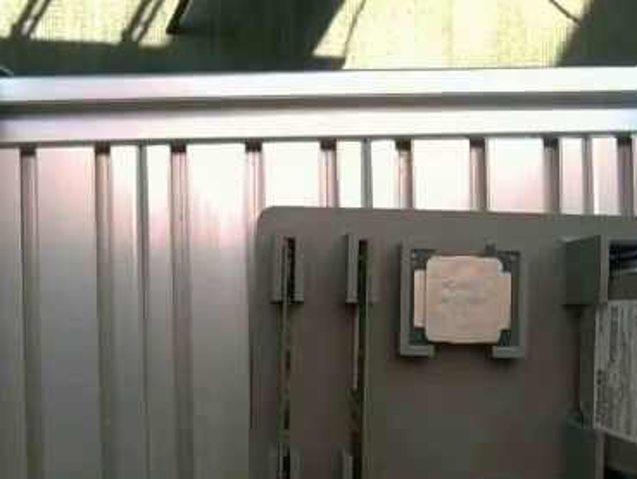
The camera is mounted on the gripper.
**Question:** Note to self: check how much farther the spot at (244, 38) is from the camera than the spot at (258, 272). Report lengths in cm. Number only.
**Answer:** 88.3

**Question:** please estimate depth for the spot at (399, 123)
Report lengths in cm. Number only.
**Answer:** 37.5

**Question:** How far is the spot at (161, 422) from the spot at (534, 225)? Report lengths in cm. Number only.
**Answer:** 22.1

**Question:** From this vantage point, how far off is the spot at (161, 422)? Report lengths in cm. Number only.
**Answer:** 34.5

**Question:** what is distance of the spot at (349, 132) to the camera
Report lengths in cm. Number only.
**Answer:** 37.2

**Question:** Can you measure the spot at (258, 272) to the spot at (349, 132)? Report lengths in cm. Number only.
**Answer:** 9.0

**Question:** the depth at the spot at (534, 225)? Report lengths in cm. Number only.
**Answer:** 36.6

**Question:** Give the depth of the spot at (185, 272) relative to the camera. Report lengths in cm. Number only.
**Answer:** 35.7

